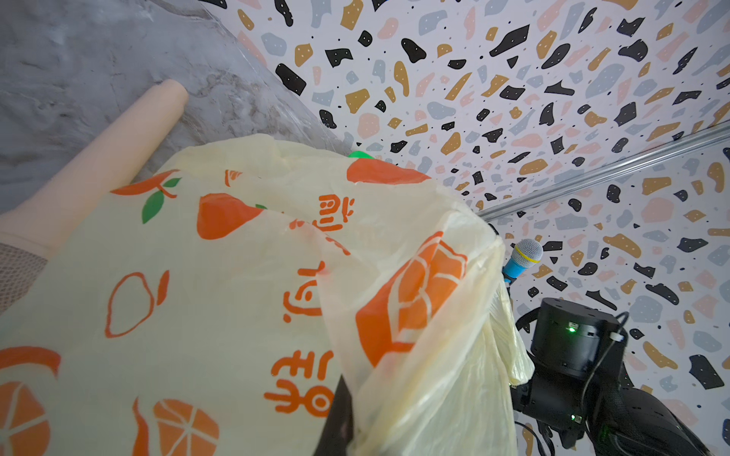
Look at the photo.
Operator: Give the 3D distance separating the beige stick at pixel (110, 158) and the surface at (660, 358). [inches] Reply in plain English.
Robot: I'd say 38.3 inches.
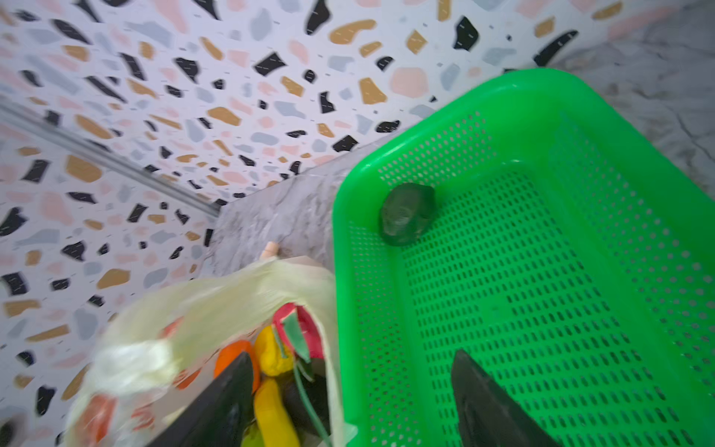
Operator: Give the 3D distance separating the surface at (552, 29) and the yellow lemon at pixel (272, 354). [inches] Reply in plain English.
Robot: I'd say 21.2 inches.
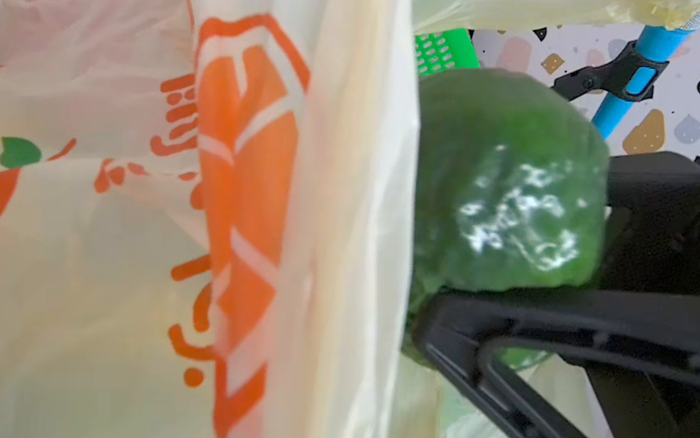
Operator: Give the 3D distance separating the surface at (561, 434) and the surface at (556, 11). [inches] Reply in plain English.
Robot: I'd say 4.5 inches.
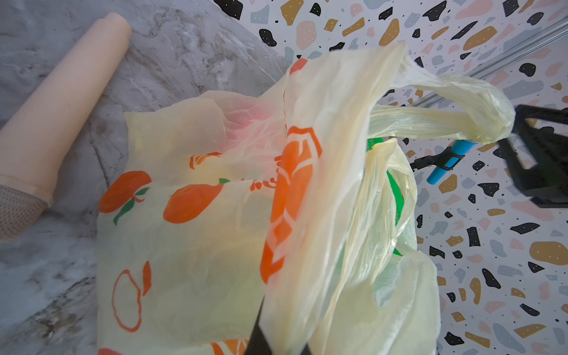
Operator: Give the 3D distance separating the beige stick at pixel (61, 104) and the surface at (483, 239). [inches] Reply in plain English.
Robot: I'd say 35.6 inches.
